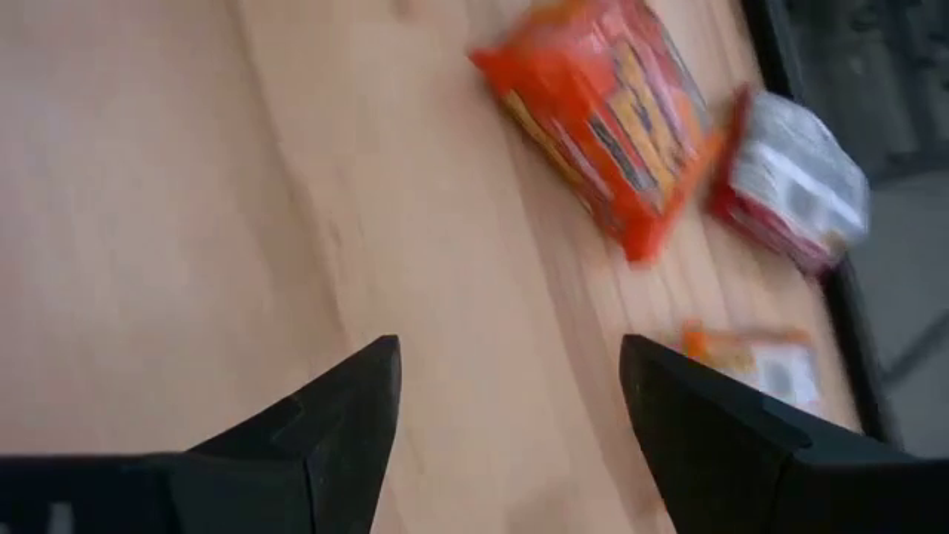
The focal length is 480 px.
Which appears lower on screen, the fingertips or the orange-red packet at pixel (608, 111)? the fingertips
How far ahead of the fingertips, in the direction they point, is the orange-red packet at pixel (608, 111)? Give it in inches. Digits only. 5.9
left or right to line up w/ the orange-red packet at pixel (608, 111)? right
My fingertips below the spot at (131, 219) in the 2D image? yes
